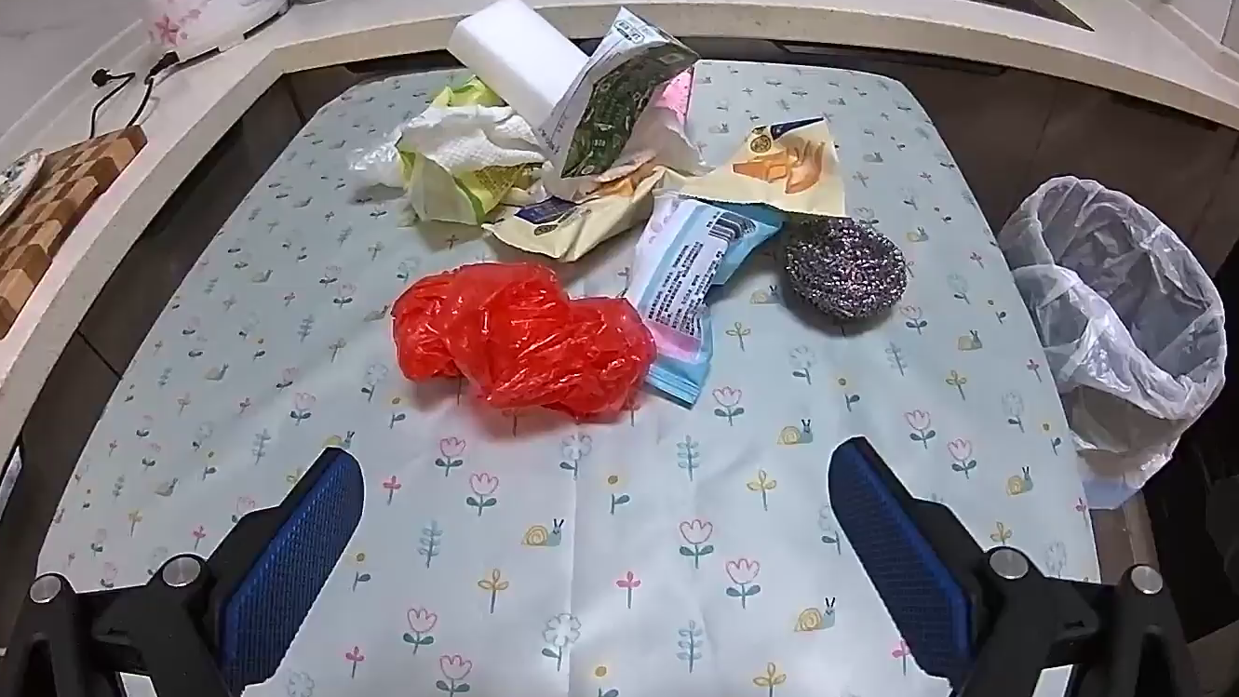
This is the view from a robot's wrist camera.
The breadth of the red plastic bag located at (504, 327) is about 7.0 cm.
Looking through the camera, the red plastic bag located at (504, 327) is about 26.2 cm away.
